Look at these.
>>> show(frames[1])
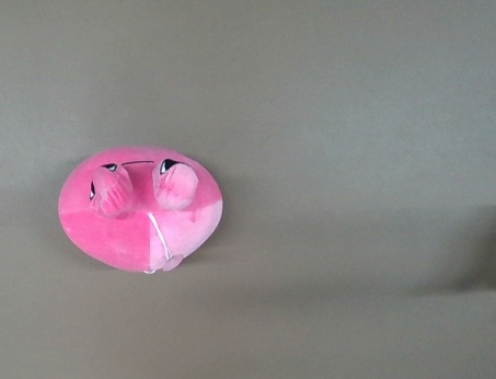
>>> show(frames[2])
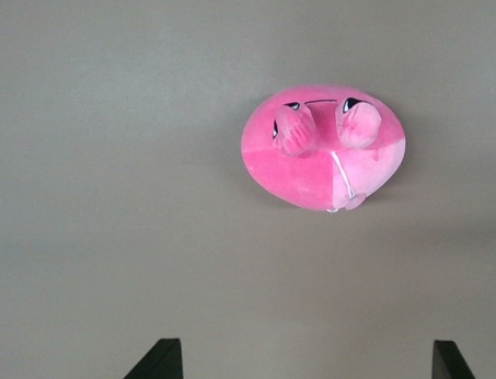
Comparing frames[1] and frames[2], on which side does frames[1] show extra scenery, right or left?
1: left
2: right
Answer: 2
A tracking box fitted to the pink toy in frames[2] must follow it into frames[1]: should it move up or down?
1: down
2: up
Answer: 1
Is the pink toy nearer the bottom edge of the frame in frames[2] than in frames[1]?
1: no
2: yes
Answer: 1
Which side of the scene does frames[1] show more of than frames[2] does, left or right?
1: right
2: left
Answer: 1
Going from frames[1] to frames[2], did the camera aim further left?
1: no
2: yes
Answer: 2
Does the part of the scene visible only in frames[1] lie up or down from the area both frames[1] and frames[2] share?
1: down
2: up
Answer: 2
